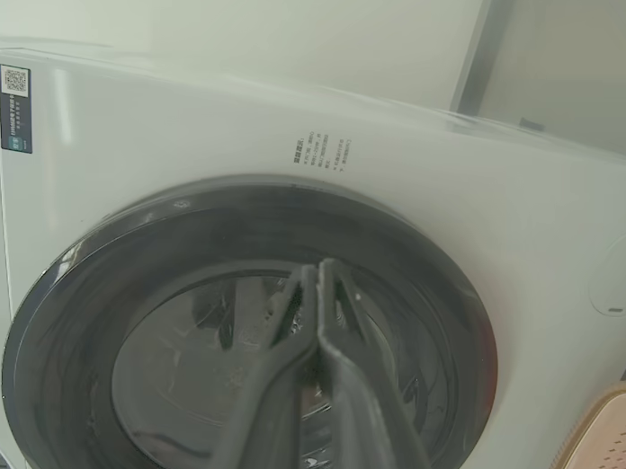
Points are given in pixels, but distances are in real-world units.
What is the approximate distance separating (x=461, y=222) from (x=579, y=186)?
0.134 m

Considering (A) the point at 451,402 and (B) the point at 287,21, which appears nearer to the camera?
(A) the point at 451,402

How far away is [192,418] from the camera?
1.672 feet

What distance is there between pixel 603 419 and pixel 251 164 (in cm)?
45.9

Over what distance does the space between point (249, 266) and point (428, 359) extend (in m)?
0.228

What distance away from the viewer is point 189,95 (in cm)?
34.5

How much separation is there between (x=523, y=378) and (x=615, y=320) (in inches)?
5.13

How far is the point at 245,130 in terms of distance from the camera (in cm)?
36.0

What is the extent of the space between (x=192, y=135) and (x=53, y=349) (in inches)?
9.15

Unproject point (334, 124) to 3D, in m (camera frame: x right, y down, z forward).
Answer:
(0.017, -0.091, 0.369)

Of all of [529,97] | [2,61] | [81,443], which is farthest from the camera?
[529,97]

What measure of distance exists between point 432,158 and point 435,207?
0.158ft

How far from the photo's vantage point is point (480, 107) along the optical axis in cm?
98.5

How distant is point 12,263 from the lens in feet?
1.205

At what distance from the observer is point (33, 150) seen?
1.116ft

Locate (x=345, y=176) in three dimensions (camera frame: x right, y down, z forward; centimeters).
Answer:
(2.8, -5.0, 38.7)

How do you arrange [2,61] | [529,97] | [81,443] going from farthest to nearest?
[529,97]
[81,443]
[2,61]

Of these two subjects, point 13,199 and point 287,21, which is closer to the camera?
point 13,199

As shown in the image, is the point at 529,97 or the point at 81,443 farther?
the point at 529,97

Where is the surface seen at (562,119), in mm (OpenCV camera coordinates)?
(413, -192, 730)

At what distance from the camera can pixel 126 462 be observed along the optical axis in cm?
46.7

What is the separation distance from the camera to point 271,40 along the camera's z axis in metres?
0.859

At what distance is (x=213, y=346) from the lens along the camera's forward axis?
50.1 centimetres
